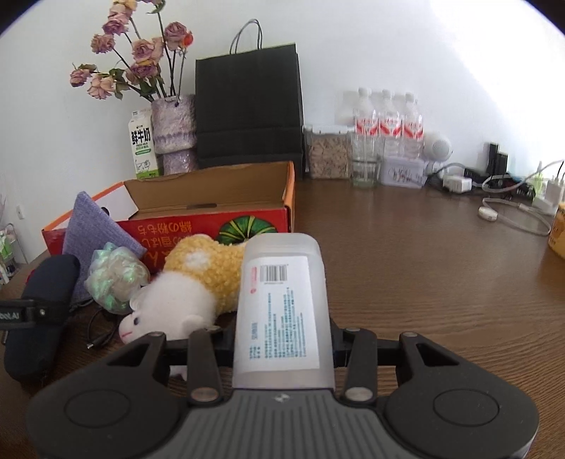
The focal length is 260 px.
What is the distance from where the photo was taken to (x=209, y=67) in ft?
1.627

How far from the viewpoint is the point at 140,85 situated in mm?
505

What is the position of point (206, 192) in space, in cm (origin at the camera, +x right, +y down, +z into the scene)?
(-13.6, -11.1, 44.4)

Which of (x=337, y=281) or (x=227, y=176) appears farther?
(x=227, y=176)

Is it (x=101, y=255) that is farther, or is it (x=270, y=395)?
(x=101, y=255)

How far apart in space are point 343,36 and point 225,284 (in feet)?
2.263

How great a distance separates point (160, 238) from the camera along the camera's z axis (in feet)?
0.766

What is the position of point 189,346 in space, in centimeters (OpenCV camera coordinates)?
(-3.1, 3.1, 8.0)

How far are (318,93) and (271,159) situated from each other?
231mm

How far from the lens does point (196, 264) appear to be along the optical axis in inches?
7.10

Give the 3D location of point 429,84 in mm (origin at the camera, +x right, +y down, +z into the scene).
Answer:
(395, -459, 511)

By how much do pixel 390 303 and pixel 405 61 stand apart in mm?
660

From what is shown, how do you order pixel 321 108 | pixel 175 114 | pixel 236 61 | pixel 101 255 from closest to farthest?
pixel 101 255 < pixel 236 61 < pixel 175 114 < pixel 321 108

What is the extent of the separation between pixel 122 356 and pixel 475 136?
0.863 m

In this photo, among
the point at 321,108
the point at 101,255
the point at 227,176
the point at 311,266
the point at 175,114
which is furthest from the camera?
the point at 321,108

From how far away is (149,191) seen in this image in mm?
443

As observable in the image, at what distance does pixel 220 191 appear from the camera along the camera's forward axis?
44.3 cm

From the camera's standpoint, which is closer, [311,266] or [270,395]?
[270,395]

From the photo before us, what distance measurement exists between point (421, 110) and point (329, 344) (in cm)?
71.8

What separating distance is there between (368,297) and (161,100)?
0.641 m

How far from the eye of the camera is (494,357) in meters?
0.143

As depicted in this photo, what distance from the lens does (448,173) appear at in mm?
587

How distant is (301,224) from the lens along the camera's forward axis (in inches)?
14.52
